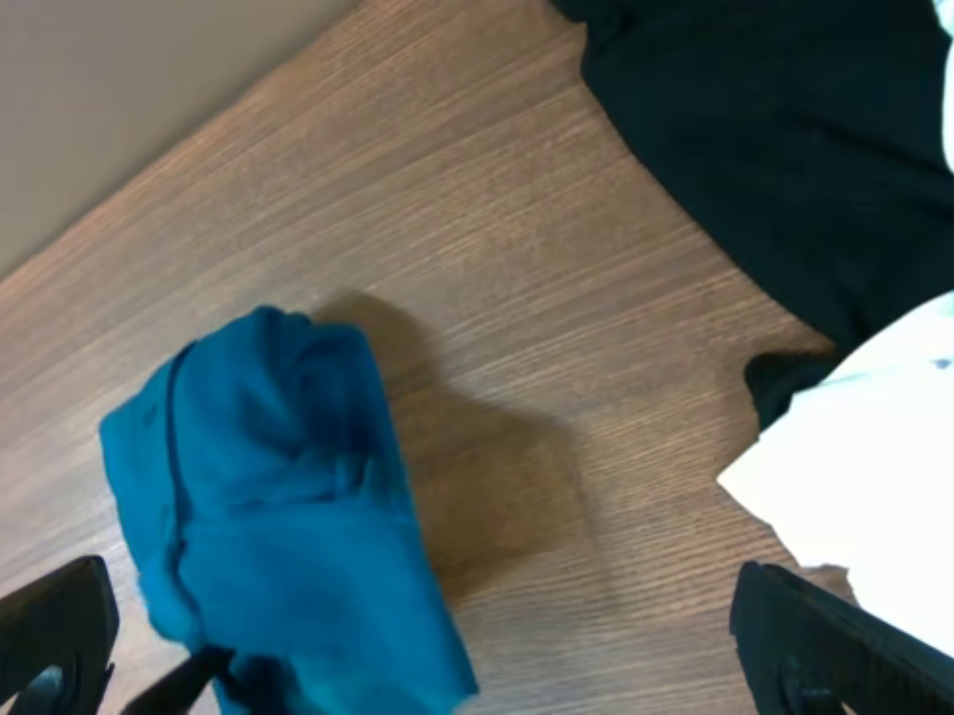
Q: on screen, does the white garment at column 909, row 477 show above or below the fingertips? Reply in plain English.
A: In the 2D image, the white garment at column 909, row 477 is above the fingertips.
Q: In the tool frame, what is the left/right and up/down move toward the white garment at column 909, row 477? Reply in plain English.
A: In gripper coordinates, pointing the fingers straight at the white garment at column 909, row 477 calls for a shift of 0.178 meters to the right and 0.071 meters down.
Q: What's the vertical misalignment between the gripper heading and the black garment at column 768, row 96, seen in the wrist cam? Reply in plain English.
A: In the gripper's frame, the black garment at column 768, row 96 sits relative to its pointing line, up or down, at 0.058 meters up.
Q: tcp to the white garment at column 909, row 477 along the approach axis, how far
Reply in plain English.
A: The fingertips would draw level with the white garment at column 909, row 477 after a forward move of 0.130 meters.
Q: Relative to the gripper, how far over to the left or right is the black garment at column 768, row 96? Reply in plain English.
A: The left-right offset of the black garment at column 768, row 96 with respect to the end effector is 0.143 meters to the right.
